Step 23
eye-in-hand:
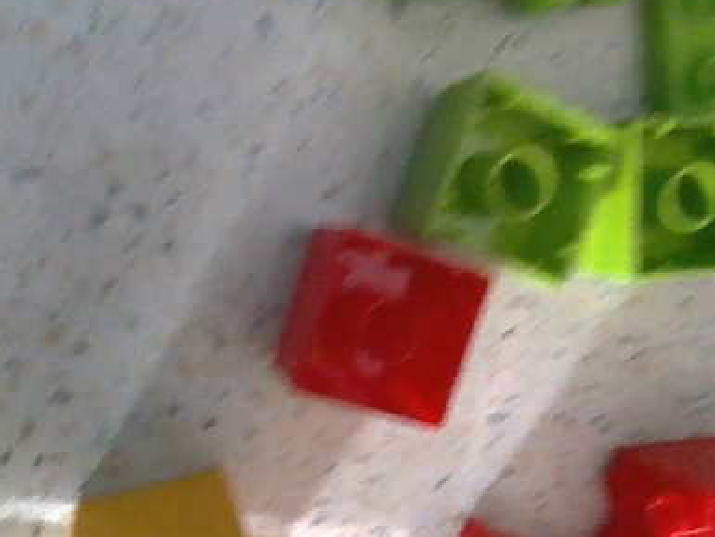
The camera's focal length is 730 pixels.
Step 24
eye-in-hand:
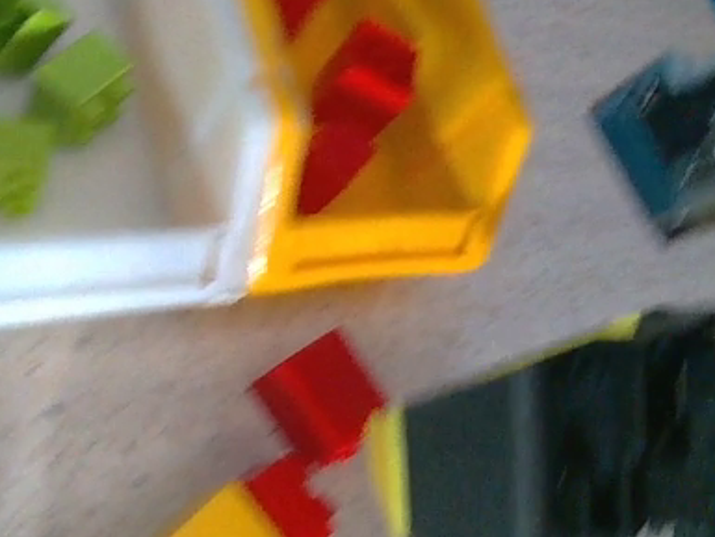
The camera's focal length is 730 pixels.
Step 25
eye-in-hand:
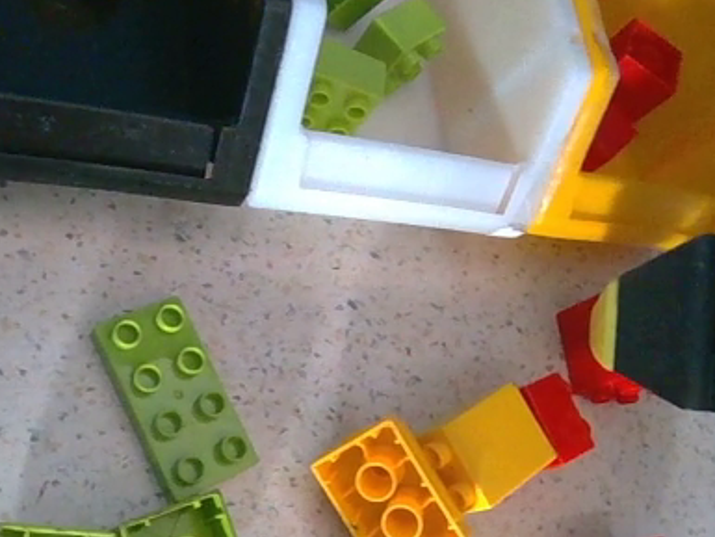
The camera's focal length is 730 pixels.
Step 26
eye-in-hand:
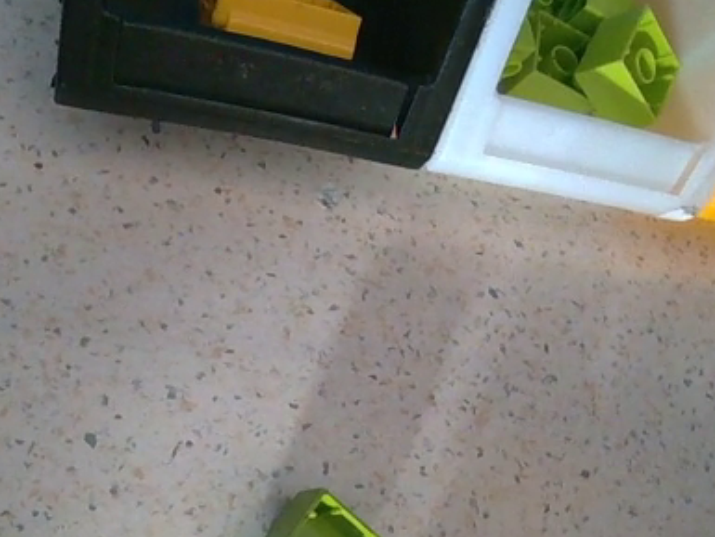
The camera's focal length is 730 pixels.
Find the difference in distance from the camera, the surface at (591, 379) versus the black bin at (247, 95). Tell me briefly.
Roughly 69 mm farther from the camera.
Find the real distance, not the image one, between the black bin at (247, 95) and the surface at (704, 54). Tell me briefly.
The distance is about 180 mm.
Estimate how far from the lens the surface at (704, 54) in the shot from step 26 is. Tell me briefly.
291 mm or so.
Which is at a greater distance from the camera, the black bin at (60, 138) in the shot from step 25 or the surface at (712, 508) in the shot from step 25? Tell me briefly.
the surface at (712, 508) in the shot from step 25
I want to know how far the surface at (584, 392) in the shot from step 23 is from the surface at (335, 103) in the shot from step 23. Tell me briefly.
Around 90 mm, point to point.
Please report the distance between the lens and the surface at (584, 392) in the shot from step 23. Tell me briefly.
Approximately 177 mm.
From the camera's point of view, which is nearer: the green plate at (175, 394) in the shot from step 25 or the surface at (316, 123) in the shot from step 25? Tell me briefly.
It's the green plate at (175, 394) in the shot from step 25.
